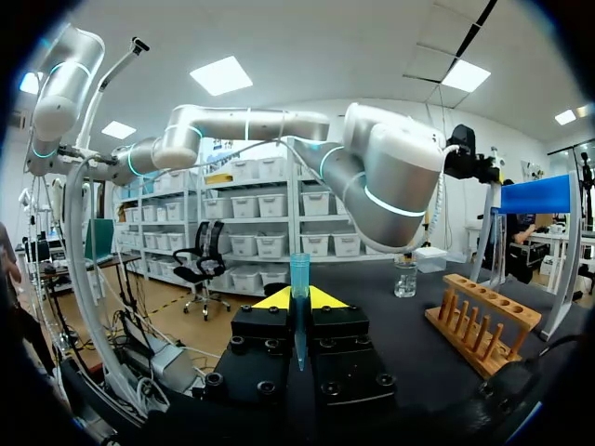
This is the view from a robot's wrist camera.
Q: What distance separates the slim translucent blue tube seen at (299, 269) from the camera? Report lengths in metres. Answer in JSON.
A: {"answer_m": 0.10}
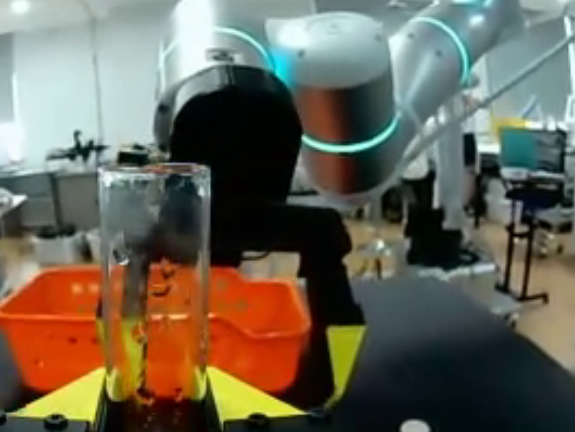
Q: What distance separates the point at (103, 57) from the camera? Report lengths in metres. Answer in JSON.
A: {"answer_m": 4.73}
